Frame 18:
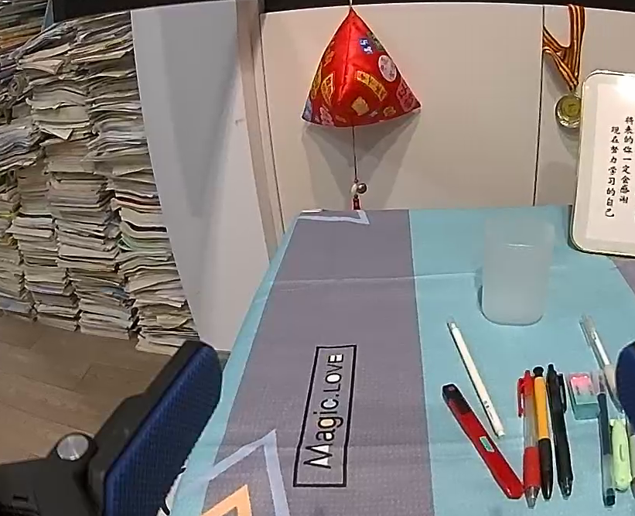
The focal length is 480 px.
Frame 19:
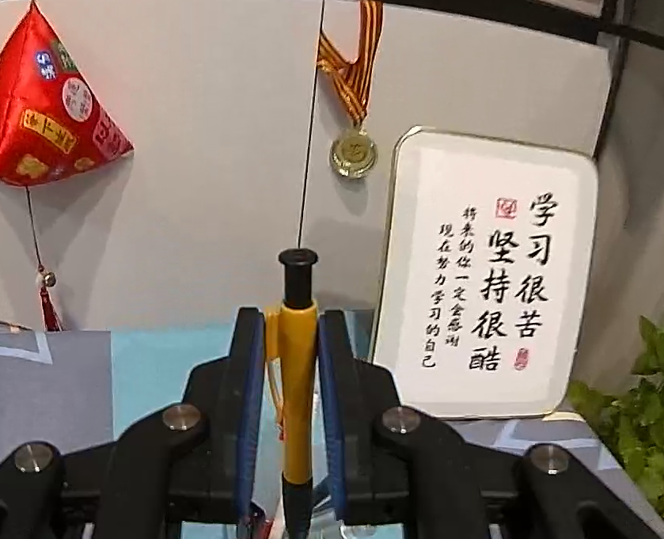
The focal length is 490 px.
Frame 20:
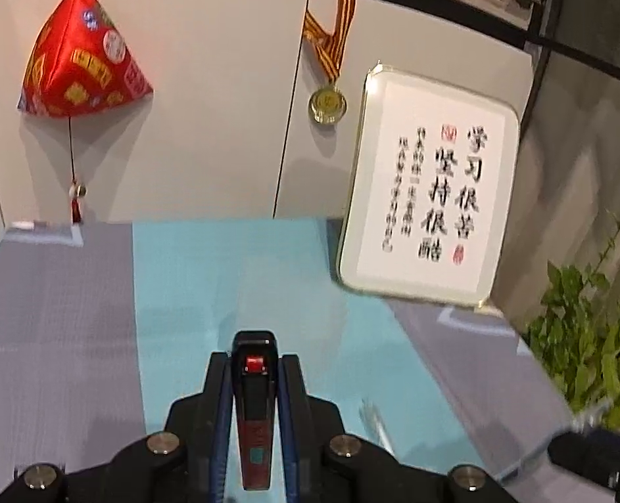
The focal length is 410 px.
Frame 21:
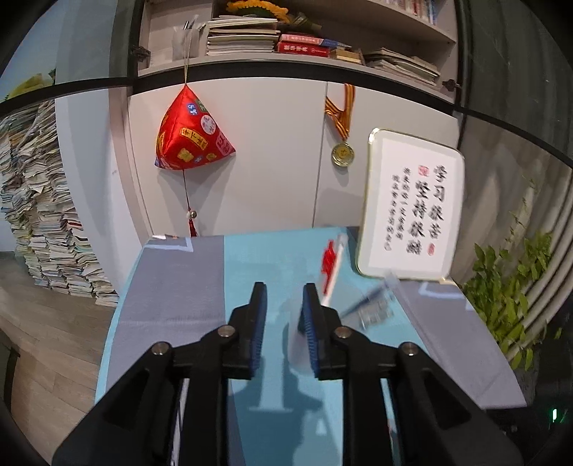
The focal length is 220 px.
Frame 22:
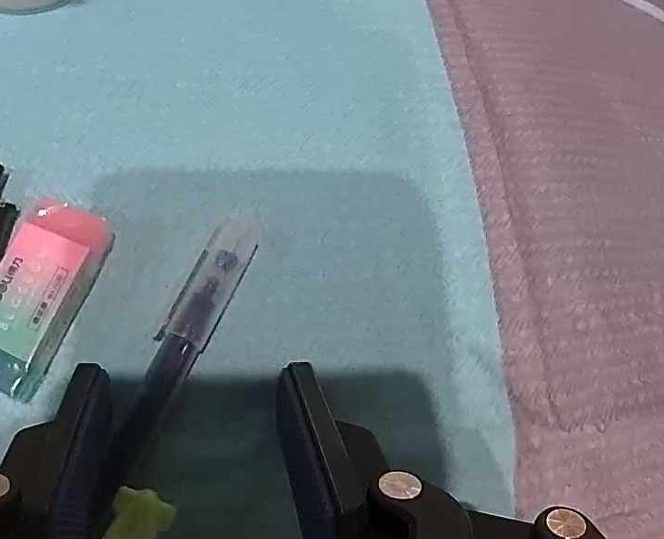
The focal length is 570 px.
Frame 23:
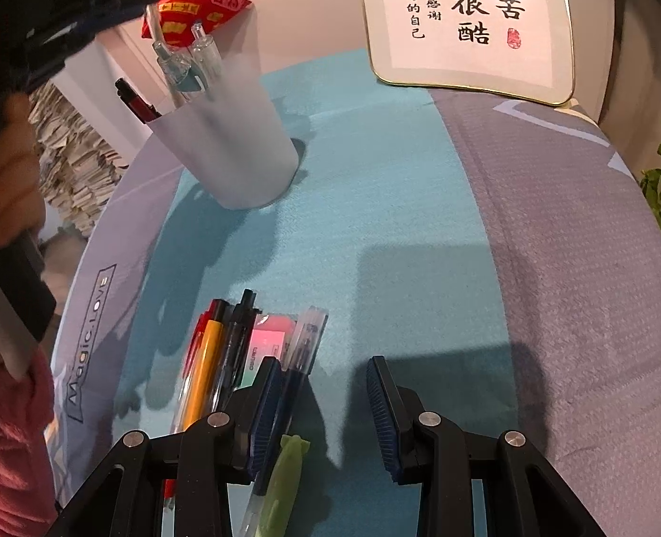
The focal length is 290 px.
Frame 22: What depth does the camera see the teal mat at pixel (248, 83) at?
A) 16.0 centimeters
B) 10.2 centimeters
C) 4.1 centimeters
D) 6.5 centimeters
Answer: A
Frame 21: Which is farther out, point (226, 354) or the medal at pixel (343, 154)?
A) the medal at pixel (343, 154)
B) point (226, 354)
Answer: A
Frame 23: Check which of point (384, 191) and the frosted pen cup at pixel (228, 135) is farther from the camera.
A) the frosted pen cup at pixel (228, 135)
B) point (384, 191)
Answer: B
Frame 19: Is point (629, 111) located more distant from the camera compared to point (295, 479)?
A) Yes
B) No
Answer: A
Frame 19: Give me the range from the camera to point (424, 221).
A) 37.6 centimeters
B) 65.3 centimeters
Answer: A
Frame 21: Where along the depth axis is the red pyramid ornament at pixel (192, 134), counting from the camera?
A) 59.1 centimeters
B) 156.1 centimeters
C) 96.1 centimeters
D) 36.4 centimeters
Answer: D
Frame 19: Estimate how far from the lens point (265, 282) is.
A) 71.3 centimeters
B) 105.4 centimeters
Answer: A
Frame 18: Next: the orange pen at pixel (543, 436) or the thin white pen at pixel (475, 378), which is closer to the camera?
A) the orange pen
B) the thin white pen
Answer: A
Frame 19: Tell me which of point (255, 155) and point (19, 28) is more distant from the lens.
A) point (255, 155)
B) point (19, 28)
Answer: A
